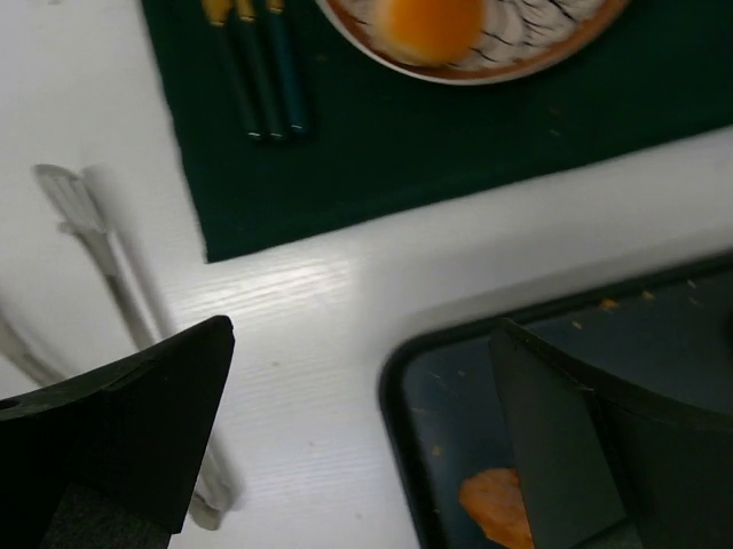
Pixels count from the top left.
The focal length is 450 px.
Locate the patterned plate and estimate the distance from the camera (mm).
(538, 46), 265 mm
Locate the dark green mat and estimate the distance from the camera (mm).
(378, 149), 295 mm
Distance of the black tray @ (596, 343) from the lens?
295 mm.
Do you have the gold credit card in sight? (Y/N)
N.
